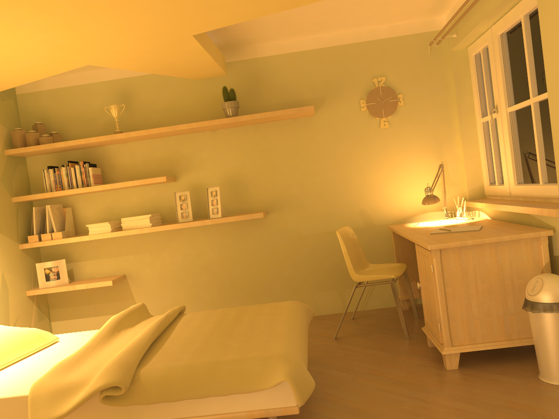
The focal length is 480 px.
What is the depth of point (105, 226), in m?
4.17
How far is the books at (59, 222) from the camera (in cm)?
419.7
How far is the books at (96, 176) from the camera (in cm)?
415.1
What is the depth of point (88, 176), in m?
4.15
